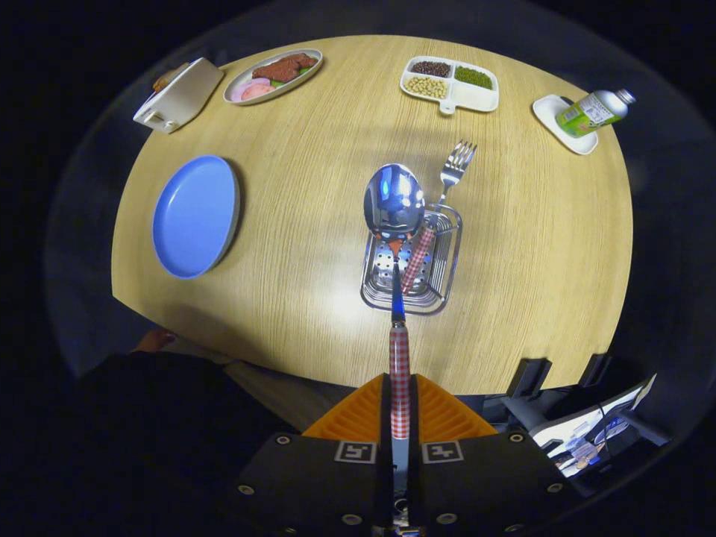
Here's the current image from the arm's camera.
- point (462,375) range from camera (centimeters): 27.6
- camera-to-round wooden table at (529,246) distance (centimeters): 25.5
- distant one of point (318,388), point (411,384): point (318,388)
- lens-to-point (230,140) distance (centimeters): 31.6
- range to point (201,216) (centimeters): 31.9
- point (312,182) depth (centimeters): 29.7
